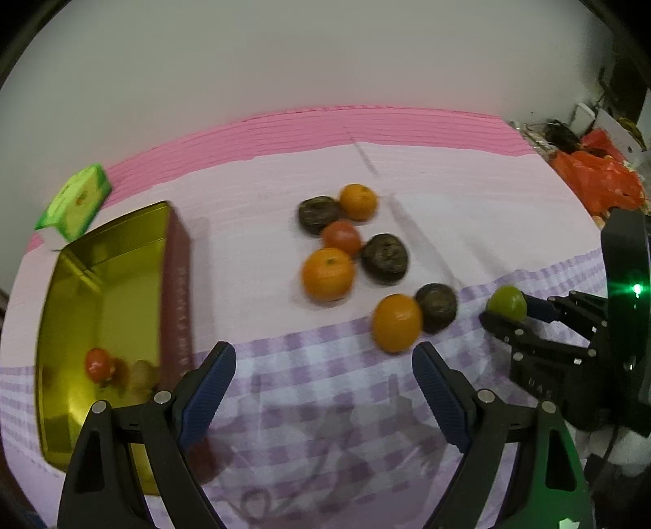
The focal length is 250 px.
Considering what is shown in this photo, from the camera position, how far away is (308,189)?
26.5cm

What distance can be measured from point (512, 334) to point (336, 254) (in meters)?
0.15

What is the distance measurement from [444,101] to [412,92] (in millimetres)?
88

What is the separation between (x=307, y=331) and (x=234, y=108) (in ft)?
1.31

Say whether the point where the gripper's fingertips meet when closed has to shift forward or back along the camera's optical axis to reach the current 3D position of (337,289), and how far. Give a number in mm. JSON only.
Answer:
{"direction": "forward", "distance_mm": 47}

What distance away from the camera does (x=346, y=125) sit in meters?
0.35

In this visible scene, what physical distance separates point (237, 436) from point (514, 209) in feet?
1.33

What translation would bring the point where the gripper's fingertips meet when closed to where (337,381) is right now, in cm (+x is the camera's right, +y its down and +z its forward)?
(1.0, 3.7, 3.2)

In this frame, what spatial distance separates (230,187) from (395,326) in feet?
0.78

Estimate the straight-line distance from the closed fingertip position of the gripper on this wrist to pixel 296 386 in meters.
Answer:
0.05

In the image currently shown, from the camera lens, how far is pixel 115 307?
18.5 cm

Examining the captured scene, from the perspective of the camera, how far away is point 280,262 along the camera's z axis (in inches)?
8.47

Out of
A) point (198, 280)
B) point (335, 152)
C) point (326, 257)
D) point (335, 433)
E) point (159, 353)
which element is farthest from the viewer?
point (335, 152)

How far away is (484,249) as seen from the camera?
0.742 ft

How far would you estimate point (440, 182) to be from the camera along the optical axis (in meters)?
0.28

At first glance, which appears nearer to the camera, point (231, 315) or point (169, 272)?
point (169, 272)

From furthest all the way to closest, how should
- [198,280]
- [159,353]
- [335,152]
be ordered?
[335,152] > [198,280] > [159,353]

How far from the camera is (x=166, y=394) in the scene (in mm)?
67

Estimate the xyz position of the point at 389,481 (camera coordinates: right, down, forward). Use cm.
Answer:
(4.5, 13.9, 12.4)

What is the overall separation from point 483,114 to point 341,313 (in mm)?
608

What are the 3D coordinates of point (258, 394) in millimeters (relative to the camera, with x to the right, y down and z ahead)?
(-46, 82, 157)

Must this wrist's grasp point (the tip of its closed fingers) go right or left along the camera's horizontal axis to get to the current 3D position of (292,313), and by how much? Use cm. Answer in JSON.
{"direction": "left", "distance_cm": 2.4}

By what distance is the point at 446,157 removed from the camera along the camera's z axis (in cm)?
32.0

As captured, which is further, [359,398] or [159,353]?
[359,398]

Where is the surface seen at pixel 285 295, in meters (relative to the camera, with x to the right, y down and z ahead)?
(-0.031, 0.015, 0.199)

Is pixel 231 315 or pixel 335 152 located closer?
pixel 231 315

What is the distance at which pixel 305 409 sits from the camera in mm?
152
